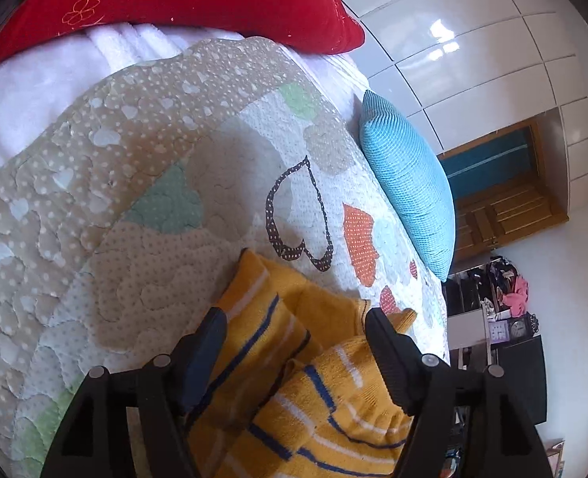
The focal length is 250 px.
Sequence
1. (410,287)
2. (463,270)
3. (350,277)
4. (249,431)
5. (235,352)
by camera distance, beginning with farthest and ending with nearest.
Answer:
(463,270) → (410,287) → (350,277) → (235,352) → (249,431)

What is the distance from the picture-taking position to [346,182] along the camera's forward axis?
342 mm

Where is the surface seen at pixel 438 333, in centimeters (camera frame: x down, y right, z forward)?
(23.0, 35.5, 49.3)

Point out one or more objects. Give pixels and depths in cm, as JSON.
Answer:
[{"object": "quilted bedspread", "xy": [99, 218], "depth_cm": 10.3}]

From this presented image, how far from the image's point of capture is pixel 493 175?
2.338 meters

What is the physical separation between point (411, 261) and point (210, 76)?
467mm

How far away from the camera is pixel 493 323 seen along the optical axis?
1509 mm

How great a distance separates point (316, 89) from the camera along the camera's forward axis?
381 millimetres

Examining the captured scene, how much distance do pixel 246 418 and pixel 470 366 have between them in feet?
6.712

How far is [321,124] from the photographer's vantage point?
33.6 centimetres

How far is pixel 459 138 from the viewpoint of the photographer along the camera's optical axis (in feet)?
5.189

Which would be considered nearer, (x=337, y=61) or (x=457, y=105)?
(x=337, y=61)

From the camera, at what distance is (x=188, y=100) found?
0.554ft

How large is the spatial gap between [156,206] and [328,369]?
141 millimetres

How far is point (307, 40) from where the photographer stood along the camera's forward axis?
1.250ft

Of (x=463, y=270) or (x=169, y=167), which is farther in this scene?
(x=463, y=270)

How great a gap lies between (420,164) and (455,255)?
243.8 cm

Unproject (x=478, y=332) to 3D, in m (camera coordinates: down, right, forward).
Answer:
(0.678, 1.353, 1.320)
